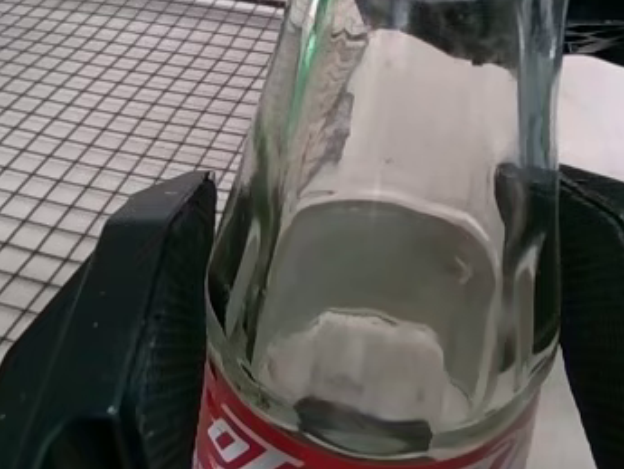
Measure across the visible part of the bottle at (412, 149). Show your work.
Physical span ≈ 3.5 cm
Endpoints: (254, 122), (555, 174)
Apparent span = √((555 − 254)² + (174 − 122)²) = 305 px
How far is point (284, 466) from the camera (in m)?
0.087
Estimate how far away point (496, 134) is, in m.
0.074
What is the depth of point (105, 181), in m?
0.282
